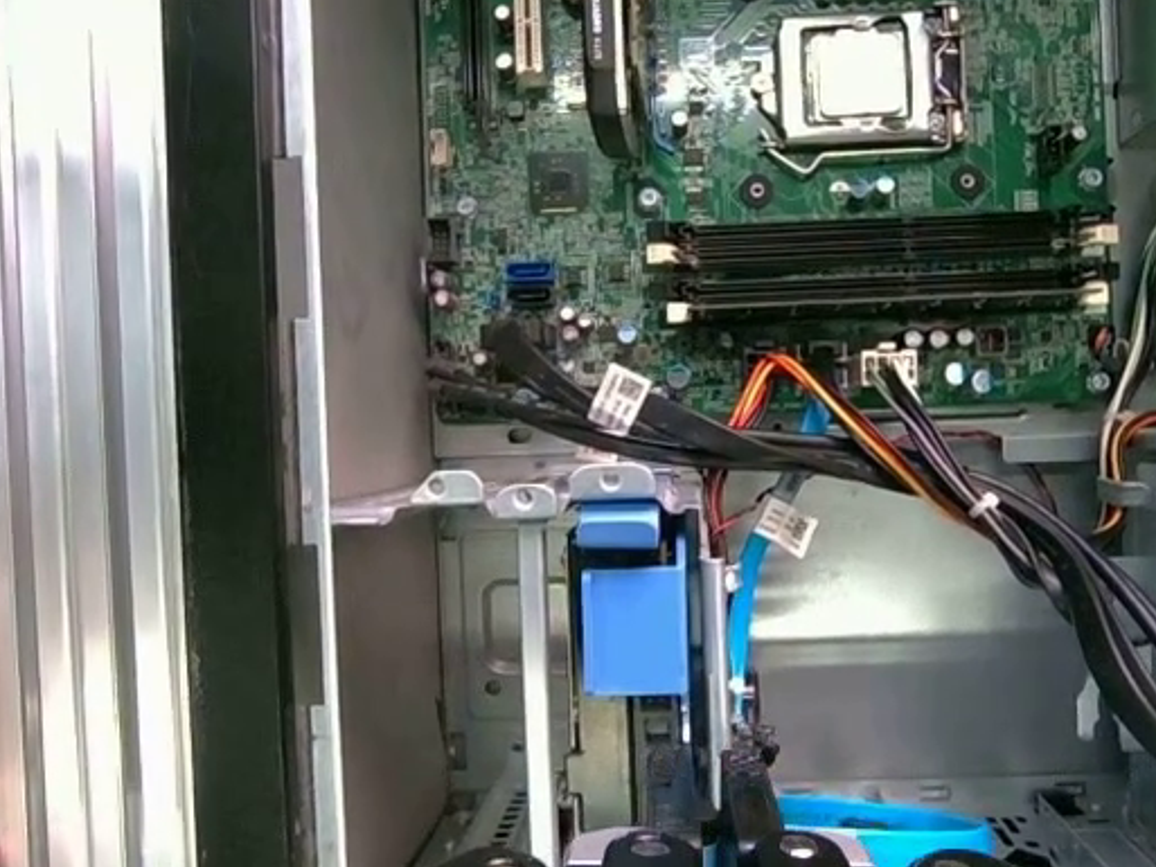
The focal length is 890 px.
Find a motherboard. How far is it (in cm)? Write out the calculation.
Position in the image: (740, 122)
Endpoints: (429, 148), (1105, 148)
Size in the image = 1105 - 429 = 676 px
Physical size ~ 24.1 cm
Distance = focal length * physical size / size in the image = 890 * 24.1 / 676 = 31.7 cm
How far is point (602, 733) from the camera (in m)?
0.19
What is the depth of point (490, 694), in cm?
33.7
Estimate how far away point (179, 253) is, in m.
0.17
